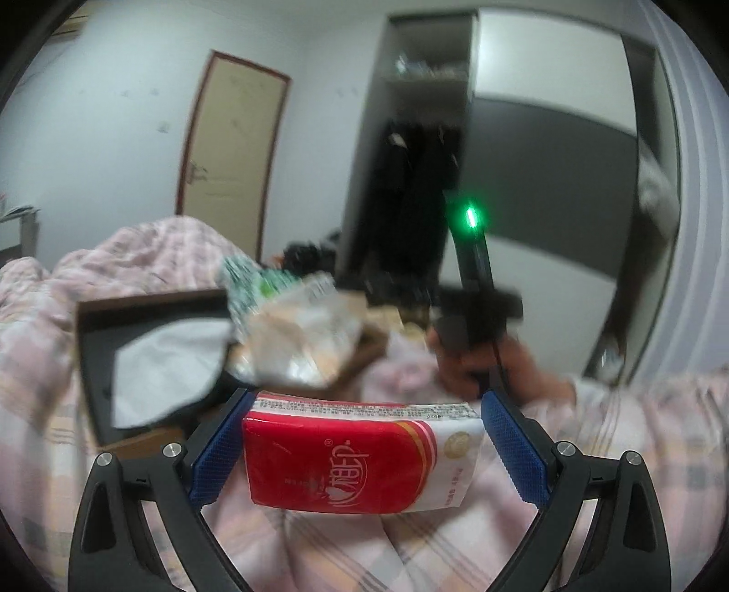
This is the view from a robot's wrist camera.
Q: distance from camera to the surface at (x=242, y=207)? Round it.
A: 2.29m.
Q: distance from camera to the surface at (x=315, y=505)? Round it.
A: 0.10m.
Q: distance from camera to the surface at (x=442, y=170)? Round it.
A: 1.13m.
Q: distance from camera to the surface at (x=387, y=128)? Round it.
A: 1.22m.
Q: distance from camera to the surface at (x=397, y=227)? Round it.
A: 1.30m.
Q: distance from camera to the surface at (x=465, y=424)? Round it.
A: 0.11m.
